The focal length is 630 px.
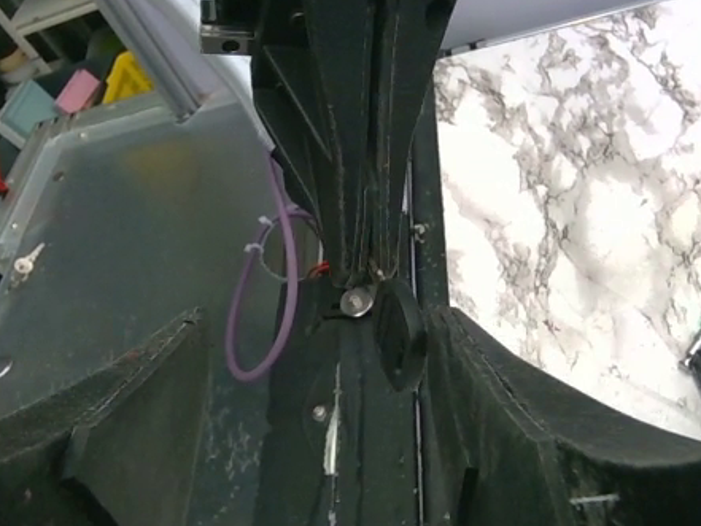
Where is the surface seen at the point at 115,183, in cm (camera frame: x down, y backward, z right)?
(-10.1, -78.6, -29.9)

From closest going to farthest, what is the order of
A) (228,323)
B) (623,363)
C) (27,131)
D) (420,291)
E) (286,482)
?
1. (623,363)
2. (286,482)
3. (420,291)
4. (228,323)
5. (27,131)

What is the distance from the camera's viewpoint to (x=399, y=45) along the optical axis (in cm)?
16.6

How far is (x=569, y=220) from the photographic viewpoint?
0.526 m

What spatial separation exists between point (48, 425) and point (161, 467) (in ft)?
0.082

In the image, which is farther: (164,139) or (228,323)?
(164,139)

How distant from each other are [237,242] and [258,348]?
0.136m

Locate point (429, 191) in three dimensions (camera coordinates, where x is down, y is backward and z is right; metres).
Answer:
(-0.069, -0.601, 0.077)

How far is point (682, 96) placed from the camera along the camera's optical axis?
56.1cm

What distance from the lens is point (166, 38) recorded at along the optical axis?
2.458 ft

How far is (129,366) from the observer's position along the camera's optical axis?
105 millimetres

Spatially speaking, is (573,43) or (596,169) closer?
(596,169)

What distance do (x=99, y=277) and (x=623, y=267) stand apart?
20.92 inches

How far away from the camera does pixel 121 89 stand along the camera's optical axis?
7.486ft

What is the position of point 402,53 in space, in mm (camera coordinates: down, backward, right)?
(-57, -167, 14)

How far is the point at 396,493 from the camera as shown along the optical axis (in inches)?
17.55

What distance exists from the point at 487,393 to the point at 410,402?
1.314ft

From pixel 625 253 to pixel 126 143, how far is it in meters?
0.640

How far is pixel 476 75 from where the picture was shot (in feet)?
2.213

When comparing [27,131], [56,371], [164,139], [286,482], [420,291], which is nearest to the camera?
[286,482]

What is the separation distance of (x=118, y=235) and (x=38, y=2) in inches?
86.65

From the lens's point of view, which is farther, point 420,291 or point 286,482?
point 420,291

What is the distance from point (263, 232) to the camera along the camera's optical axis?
2.081ft
